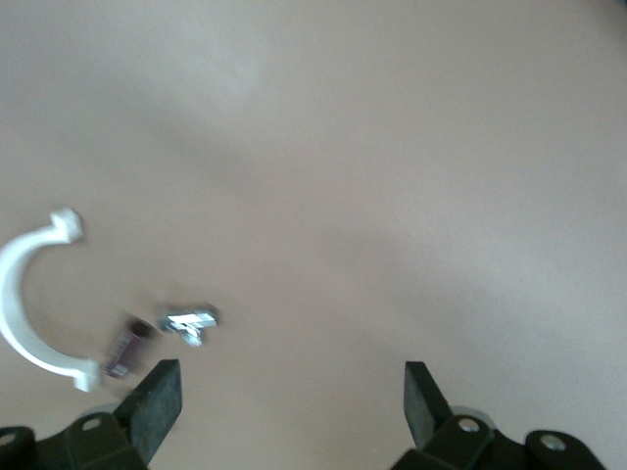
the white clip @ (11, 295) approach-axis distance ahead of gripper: 25 cm
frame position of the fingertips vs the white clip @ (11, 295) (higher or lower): lower
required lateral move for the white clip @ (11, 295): left
